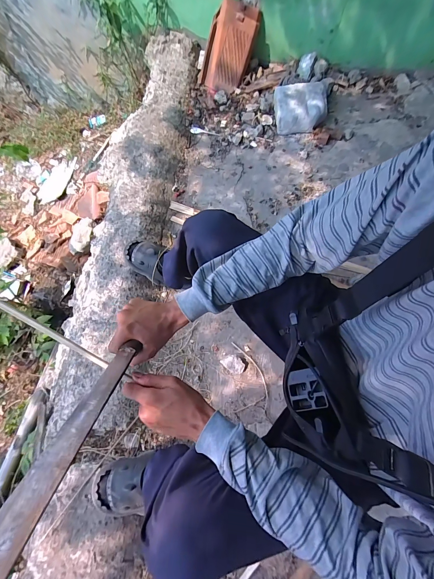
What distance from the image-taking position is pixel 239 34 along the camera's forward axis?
1.283 metres

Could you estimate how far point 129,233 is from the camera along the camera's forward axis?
1058mm

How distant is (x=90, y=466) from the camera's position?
0.805 meters

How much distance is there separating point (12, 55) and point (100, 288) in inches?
77.51

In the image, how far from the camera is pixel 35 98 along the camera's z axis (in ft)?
6.767

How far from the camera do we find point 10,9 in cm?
151.6

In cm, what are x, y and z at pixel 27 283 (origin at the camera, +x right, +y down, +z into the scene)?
(-110.4, -3.3, 156.4)

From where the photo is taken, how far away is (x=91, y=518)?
0.744 metres

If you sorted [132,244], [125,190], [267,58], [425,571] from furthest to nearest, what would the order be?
1. [267,58]
2. [125,190]
3. [132,244]
4. [425,571]

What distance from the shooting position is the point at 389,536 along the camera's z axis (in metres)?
0.314

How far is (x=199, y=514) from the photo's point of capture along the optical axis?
35.2 cm

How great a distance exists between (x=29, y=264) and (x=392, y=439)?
1842 mm

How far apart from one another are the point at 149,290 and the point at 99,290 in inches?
6.99

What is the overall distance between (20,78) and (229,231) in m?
2.459

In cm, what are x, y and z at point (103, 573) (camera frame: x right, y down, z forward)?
(-29.6, 74.1, 70.0)

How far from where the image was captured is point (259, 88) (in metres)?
1.356

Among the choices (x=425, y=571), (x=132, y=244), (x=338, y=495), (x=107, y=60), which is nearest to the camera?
(x=425, y=571)

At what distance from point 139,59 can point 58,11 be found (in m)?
0.507

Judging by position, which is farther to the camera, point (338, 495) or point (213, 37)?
point (213, 37)

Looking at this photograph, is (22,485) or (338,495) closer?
(22,485)

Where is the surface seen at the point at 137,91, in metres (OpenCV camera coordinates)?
(-0.503, -1.244, 1.685)

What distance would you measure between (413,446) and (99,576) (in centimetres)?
85.8

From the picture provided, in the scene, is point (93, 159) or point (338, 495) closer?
point (338, 495)
